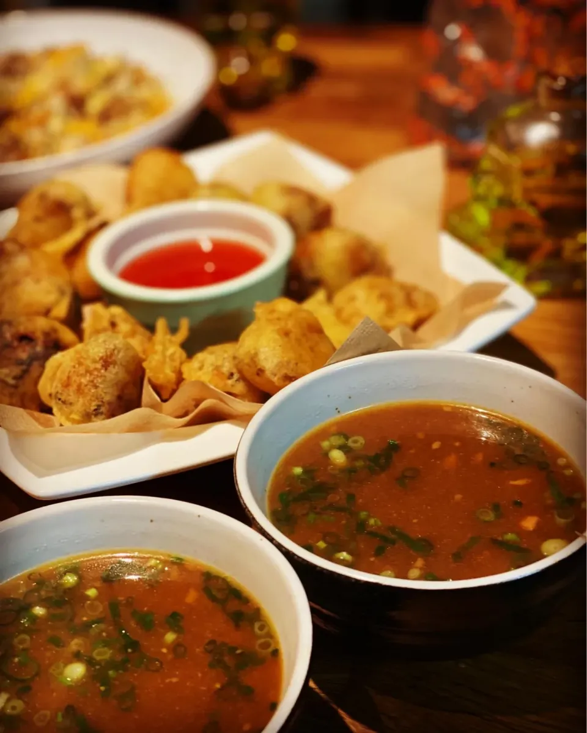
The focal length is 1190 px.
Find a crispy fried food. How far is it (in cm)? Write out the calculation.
Location: (384, 302)
Opposite edges: (332, 299), (438, 305)
Span in the image = sqrt((438 - 332)^2 + (305 - 299)^2) = 106 px
True span ≈ 4.6 cm
Distance from the camera = focal length * true span / span in the image = 1190 * 4.6 / 106 = 51.6 cm
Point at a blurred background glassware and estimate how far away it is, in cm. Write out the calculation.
Location: (535, 187)
Opposite edges: (521, 280), (561, 60)
Span in the image = sqrt((561 - 521)^2 + (280 - 60)^2) = 224 px
True span ≈ 10.6 cm
Distance from the camera = focal length * true span / span in the image = 1190 * 10.6 / 224 = 56.3 cm
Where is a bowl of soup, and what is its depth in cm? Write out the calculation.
Location: (422, 491)
Opposite edges: (235, 467), (583, 511)
Span in the image = sqrt((583 - 235)^2 + (511 - 467)^2) = 351 px
True span ≈ 12.2 cm
Distance from the camera = focal length * true span / span in the image = 1190 * 12.2 / 351 = 41.4 cm
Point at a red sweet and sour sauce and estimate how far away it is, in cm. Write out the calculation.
Location: (191, 264)
Opposite edges: (118, 274), (262, 255)
Span in the image = sqrt((262 - 118)^2 + (274 - 255)^2) = 145 px
True span ≈ 6.8 cm
Distance from the camera = focal length * true span / span in the image = 1190 * 6.8 / 145 = 55.8 cm
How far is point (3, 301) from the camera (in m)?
0.512
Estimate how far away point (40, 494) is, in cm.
44.0
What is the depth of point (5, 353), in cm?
48.1
